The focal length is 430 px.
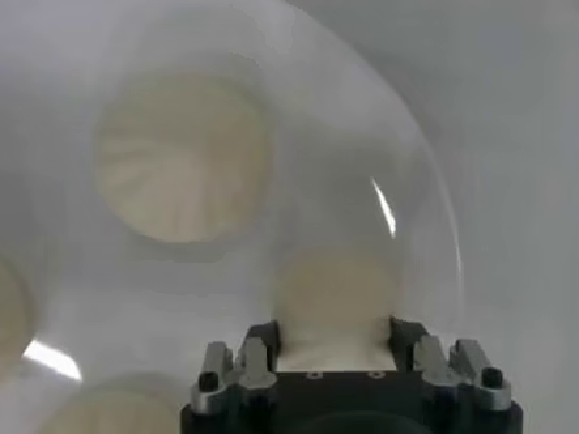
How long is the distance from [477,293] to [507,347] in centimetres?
4.4

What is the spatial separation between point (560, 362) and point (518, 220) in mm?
103

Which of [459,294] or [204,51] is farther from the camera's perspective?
[459,294]

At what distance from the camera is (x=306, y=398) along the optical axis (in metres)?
0.14

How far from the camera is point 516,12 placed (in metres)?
0.27

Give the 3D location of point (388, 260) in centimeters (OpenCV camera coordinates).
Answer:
(5.6, 2.5, 23.8)

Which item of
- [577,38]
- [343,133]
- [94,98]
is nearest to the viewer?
[94,98]

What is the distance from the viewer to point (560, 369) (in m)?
0.27

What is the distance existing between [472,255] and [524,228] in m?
0.04

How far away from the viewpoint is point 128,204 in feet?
0.70

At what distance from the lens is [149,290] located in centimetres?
21.7

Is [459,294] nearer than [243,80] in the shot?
No

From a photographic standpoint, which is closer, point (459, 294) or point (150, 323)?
point (150, 323)

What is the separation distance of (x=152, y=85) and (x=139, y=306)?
0.350ft

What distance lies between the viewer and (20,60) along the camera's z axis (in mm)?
193

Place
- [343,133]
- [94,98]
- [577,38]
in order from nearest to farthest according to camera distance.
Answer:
1. [94,98]
2. [343,133]
3. [577,38]

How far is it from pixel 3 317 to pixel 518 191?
290mm

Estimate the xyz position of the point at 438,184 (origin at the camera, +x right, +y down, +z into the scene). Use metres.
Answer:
(0.082, -0.017, 0.232)

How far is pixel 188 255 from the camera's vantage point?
0.723ft

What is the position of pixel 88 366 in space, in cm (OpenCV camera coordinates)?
(-9.7, 7.2, 21.1)

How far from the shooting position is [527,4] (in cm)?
26.6

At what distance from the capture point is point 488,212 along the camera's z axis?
0.856 ft

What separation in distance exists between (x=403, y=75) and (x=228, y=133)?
109 mm
